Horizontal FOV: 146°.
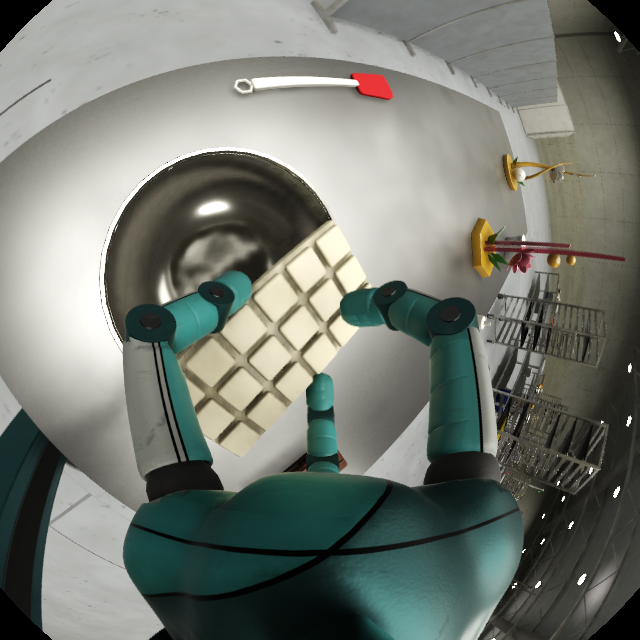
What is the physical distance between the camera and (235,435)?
132mm

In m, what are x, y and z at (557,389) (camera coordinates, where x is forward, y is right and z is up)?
(14.115, 20.399, -5.969)

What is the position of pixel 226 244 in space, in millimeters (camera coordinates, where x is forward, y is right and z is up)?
(227, -92, 74)

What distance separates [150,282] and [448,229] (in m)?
0.523

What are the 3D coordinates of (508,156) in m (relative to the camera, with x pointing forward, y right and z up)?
(0.696, 0.806, 0.699)

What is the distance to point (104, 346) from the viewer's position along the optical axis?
17.4 centimetres

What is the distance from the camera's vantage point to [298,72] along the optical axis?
22.2 cm

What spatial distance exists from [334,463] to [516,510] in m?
0.109

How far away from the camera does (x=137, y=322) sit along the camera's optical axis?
0.065 meters

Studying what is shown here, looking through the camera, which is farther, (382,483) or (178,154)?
(178,154)

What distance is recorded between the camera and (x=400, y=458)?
221.7cm

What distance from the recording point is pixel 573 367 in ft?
40.421

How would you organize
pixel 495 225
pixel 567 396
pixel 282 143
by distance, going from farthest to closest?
pixel 567 396 > pixel 495 225 > pixel 282 143

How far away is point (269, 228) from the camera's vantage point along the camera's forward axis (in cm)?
23.6

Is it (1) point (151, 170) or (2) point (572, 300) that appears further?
(2) point (572, 300)

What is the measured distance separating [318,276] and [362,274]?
36mm

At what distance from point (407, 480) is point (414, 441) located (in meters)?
0.683

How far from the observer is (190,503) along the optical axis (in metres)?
0.034

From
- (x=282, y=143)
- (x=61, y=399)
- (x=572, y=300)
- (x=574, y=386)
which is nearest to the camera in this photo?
(x=61, y=399)

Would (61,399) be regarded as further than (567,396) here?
No

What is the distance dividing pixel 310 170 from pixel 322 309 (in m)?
0.206

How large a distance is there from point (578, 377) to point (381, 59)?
23937 millimetres

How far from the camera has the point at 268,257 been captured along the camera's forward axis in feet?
0.819
